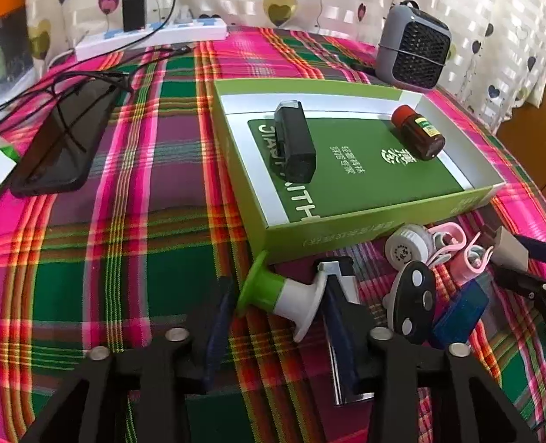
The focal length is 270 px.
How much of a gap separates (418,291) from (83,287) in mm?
176

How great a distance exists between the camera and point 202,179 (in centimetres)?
16.8

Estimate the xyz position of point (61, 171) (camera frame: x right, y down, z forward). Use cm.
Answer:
(-15.2, -3.5, 14.6)

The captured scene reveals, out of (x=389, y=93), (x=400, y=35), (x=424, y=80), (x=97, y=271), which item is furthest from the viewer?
(x=424, y=80)

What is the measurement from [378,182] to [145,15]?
42.1 centimetres

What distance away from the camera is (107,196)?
0.149 metres

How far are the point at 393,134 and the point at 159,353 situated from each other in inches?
10.45

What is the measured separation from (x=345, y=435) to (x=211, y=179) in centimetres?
16.6

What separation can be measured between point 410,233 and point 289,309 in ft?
0.268

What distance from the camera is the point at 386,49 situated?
0.291m

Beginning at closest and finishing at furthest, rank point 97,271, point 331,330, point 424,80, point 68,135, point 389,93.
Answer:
point 331,330 → point 97,271 → point 68,135 → point 389,93 → point 424,80

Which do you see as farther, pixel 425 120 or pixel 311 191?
pixel 425 120

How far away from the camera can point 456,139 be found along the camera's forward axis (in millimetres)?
226

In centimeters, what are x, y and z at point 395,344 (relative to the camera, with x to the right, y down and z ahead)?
(3.7, 3.8, 7.0)

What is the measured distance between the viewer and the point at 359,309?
0.092 metres

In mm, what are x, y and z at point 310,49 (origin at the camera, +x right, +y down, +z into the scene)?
(62, -287, 380)

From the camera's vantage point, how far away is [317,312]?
0.127 m

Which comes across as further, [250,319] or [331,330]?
[250,319]

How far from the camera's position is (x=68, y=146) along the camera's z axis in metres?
0.160

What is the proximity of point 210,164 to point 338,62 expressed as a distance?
0.315m

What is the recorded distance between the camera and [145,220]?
14.4 cm

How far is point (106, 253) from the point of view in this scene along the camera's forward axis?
0.419 feet

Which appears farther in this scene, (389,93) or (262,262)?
(389,93)
